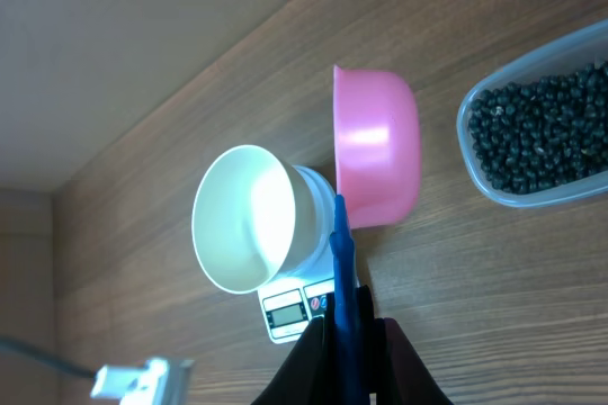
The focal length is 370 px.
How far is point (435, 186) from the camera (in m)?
0.401
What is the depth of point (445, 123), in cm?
40.2
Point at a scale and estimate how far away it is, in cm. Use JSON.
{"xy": [293, 296], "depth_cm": 46.2}
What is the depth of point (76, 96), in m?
0.627
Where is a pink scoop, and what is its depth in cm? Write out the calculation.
Location: (377, 145)
Edges: (375, 71), (380, 224)
Size in the image = sqrt((380 - 375)**2 + (224 - 71)**2) = 153 px
True size ~ 6.2 cm
Distance = focal length * true size / size in the image = 370 * 6.2 / 153 = 15.0 cm
